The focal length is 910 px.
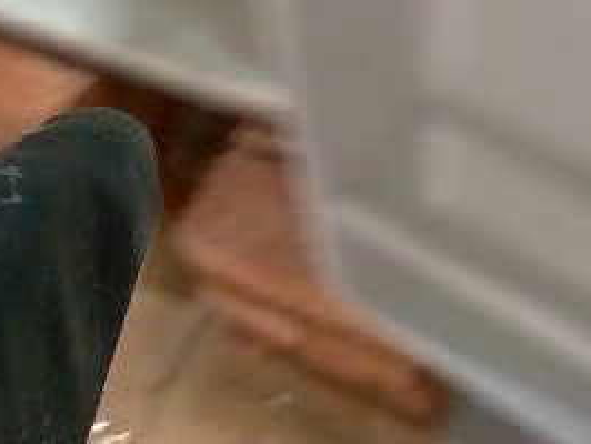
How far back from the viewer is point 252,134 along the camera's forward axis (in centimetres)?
78.4

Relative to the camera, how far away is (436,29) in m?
0.459

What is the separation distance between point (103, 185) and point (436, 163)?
48.2cm

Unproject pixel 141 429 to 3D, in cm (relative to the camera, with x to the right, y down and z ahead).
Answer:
(-14.1, 18.8, 88.1)

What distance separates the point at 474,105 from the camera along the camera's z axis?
50.2cm

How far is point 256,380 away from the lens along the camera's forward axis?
0.888 metres

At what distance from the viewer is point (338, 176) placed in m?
0.481

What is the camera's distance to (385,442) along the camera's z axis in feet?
2.781

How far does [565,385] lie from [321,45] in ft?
0.868

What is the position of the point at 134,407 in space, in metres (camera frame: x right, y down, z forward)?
(-0.149, 0.170, 0.891)

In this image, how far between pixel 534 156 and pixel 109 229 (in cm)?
45.0

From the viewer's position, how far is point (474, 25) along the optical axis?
1.471ft

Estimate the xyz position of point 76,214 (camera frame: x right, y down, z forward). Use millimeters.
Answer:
(-19, -1, 79)

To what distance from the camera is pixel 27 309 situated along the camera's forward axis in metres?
0.070

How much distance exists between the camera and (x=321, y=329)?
78.4 cm
